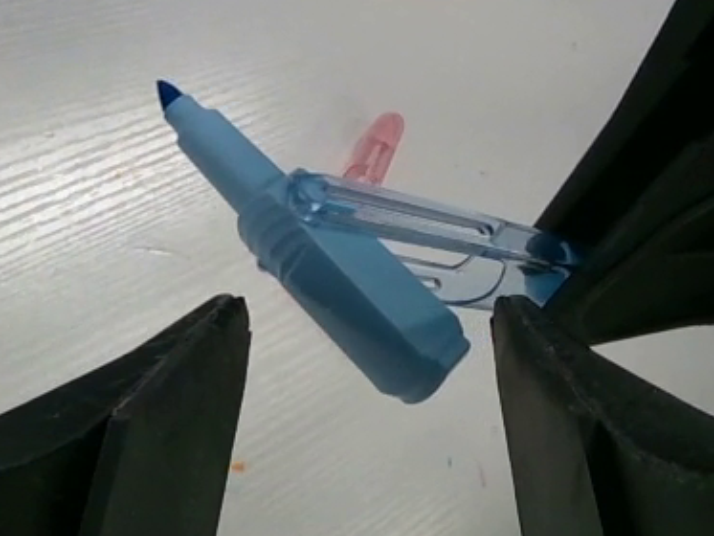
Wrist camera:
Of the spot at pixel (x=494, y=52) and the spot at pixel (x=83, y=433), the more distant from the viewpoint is the spot at pixel (x=494, y=52).
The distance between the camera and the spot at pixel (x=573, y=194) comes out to 157 millimeters.
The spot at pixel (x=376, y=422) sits 303 millimeters from the camera.
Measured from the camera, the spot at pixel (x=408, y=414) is 310 millimeters away.
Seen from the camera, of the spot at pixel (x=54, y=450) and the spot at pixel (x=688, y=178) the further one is the spot at pixel (x=688, y=178).
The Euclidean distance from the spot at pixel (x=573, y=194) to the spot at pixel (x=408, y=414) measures 172 millimeters.
